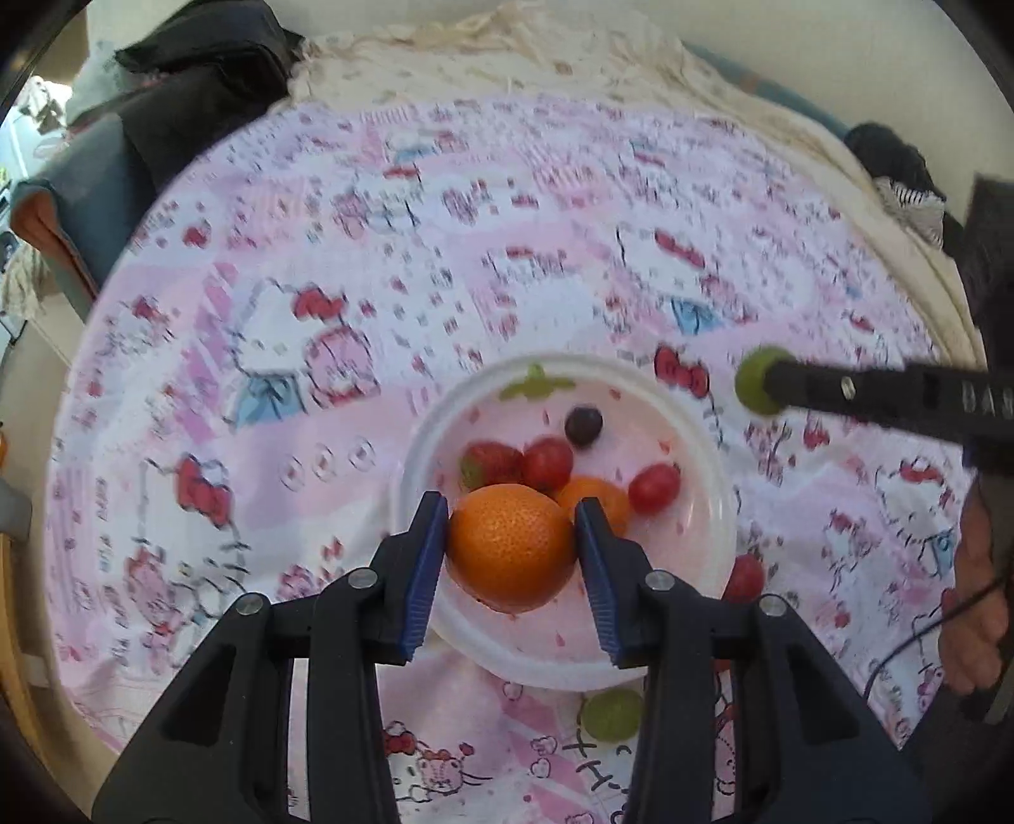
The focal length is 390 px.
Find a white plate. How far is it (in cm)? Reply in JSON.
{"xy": [709, 558], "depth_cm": 19.6}
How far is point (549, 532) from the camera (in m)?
0.10
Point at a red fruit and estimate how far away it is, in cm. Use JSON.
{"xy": [745, 577], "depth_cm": 18.2}
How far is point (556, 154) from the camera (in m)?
0.40
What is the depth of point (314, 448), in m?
0.20
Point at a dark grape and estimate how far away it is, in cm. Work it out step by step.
Position in the image: (584, 426)
Edge pixels: (569, 411), (596, 439)
Apparent span = sqrt((596 - 569)^2 + (439 - 411)^2) = 39 px
True span: about 2.4 cm
Distance from the camera = focal length * true span / apparent span = 390 * 2.4 / 39 = 24.0 cm
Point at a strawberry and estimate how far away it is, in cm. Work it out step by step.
Position in the image: (488, 462)
Edge pixels: (459, 469), (521, 457)
Apparent span = sqrt((521 - 459)^2 + (469 - 457)^2) = 63 px
True span: about 3.3 cm
Distance from the camera = focal length * true span / apparent span = 390 * 3.3 / 63 = 20.4 cm
